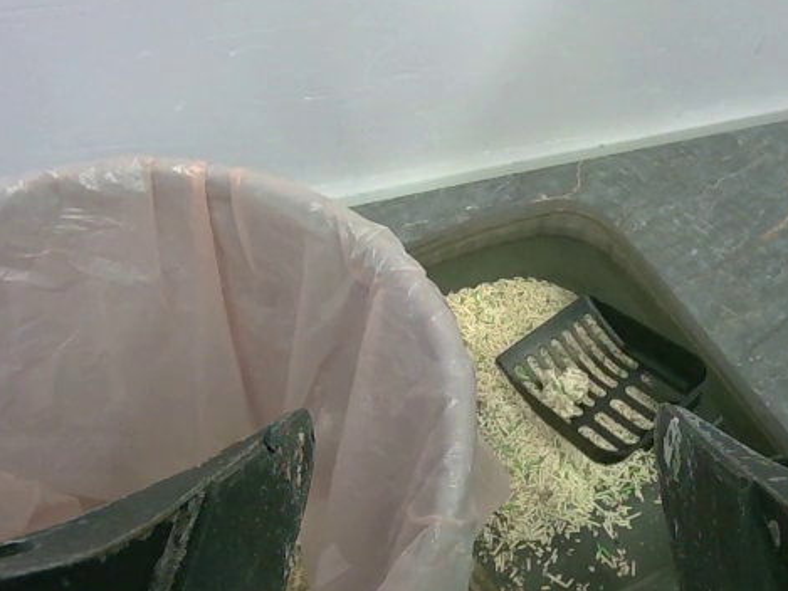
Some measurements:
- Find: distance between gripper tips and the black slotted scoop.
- 11.7 inches.
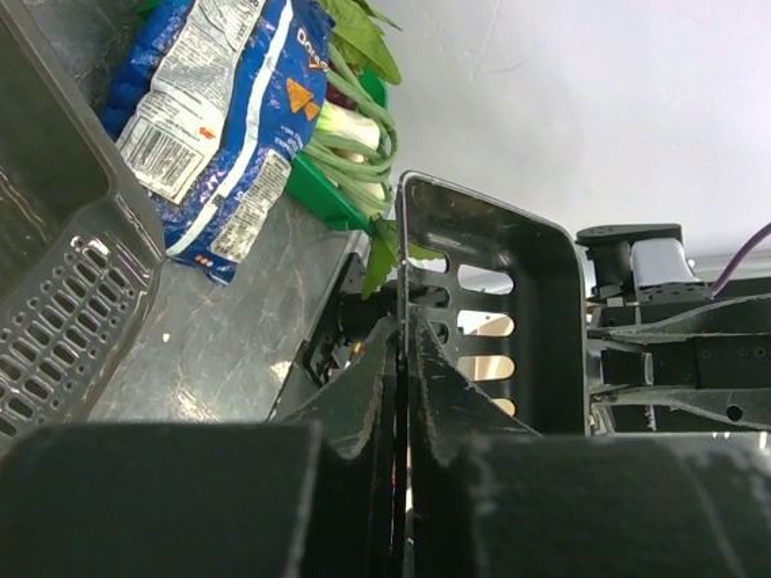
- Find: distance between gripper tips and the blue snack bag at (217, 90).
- 12.5 inches.
